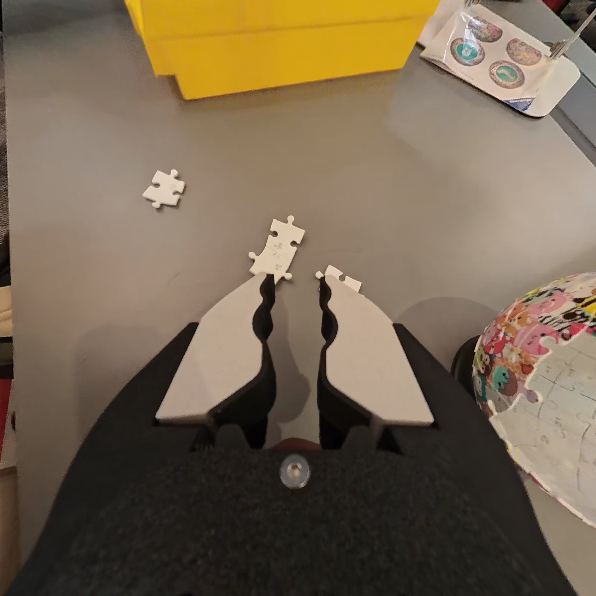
Let me know the depth of the part-built puzzle ball near [541, 387].
Approx. 112 mm
Let me know the depth of the spot at [259, 412].
Approx. 73 mm
Let me know the depth of the spot at [200, 102].
Approx. 250 mm
Let me know the depth of the spot at [385, 235].
Approx. 225 mm
Let me know the depth of the spot at [102, 324].
Approx. 172 mm
